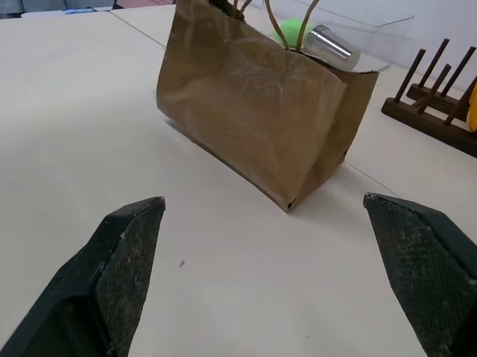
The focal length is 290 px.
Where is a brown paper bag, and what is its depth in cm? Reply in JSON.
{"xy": [273, 111], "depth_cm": 24.3}
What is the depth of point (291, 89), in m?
0.227
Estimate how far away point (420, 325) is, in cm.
7.2
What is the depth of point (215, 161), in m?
0.308
